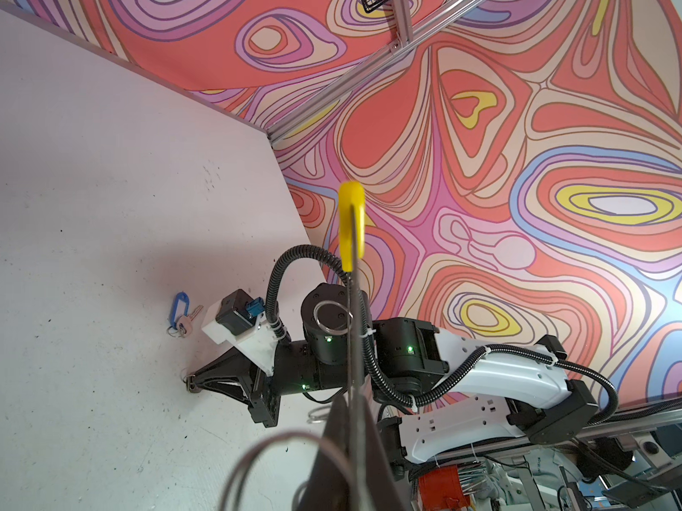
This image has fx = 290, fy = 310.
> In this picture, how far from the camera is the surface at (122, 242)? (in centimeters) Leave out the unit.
35.9
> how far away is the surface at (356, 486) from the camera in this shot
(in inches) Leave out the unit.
2.4
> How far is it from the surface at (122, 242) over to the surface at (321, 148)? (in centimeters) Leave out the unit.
61.8
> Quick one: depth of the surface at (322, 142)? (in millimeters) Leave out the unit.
860
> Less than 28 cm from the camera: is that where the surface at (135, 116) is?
No
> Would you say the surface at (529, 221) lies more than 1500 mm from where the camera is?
No
